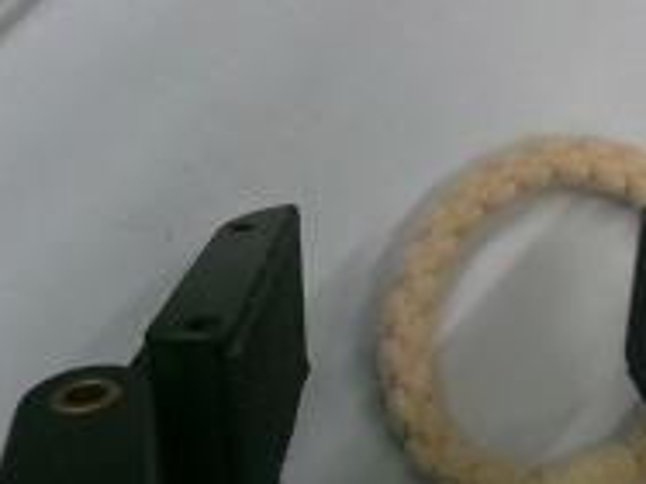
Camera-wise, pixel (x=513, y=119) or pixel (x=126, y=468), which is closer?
Pixel (x=126, y=468).
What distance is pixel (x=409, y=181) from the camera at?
Roughly 4.7 inches.
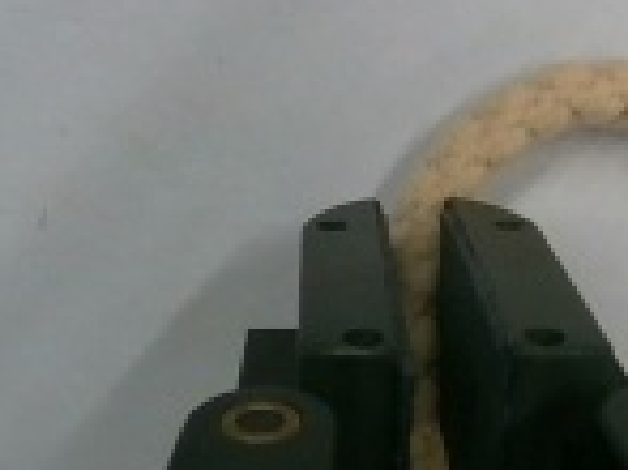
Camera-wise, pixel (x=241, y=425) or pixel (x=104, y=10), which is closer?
Pixel (x=241, y=425).
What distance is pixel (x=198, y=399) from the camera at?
Roughly 4.5 inches.
